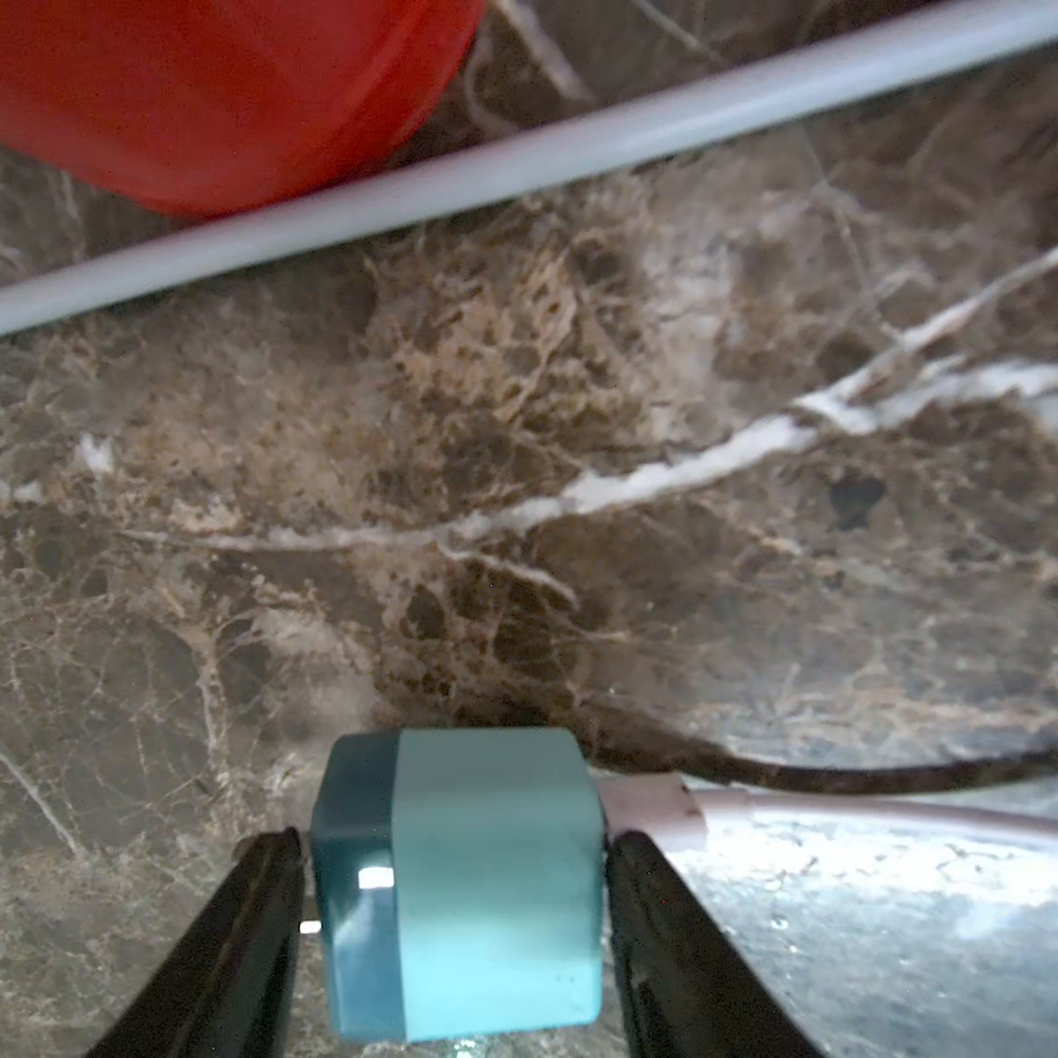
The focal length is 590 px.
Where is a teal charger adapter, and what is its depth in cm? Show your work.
Location: (459, 821)
Edges: (318, 893), (603, 870)
Size in the image = √((603 − 318)² + (893 − 870)²) = 286 px
Physical size ≈ 4.4 cm
Depth = focal length × physical size / size in the image = 590 × 4.4 / 286 = 9.1 cm
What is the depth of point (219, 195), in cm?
9.2
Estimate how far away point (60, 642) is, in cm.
13.4
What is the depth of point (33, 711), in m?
0.140
